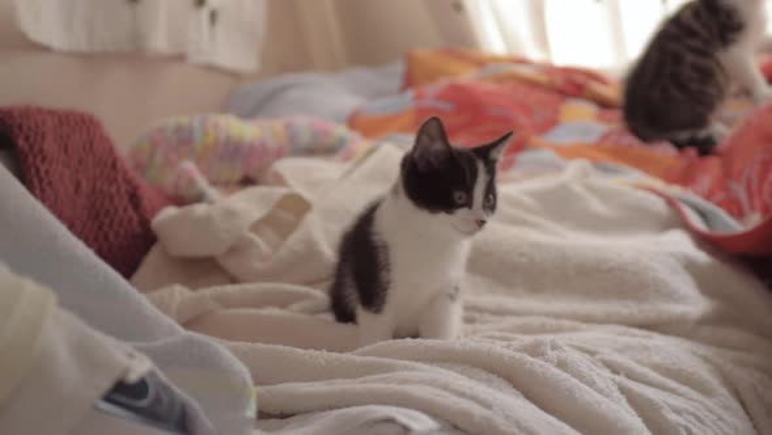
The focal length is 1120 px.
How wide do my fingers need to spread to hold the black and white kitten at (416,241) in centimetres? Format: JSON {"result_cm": 8.9}
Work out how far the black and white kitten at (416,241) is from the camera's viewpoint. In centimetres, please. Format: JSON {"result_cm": 87.7}
